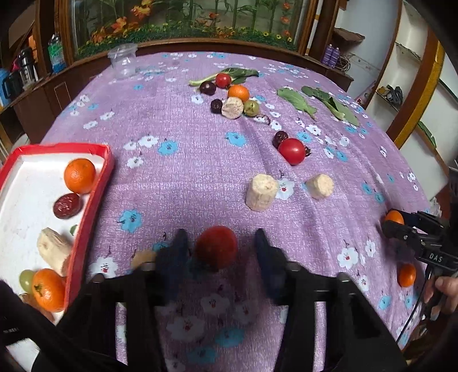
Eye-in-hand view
Poking the red tray at <94, 186> so it moves toward the image's vertical centre line: left or right side? Left
In a pixel editor, which arrow, left or right, would you hold to drag a marker placed on the red tomato at <216, 250> over to the pale chunk at <143, 256>? Left
Using pixel coordinates with the origin at the top-left corner, does the pale chunk at <143, 256> have a larger x value than the red tomato at <216, 250>? No
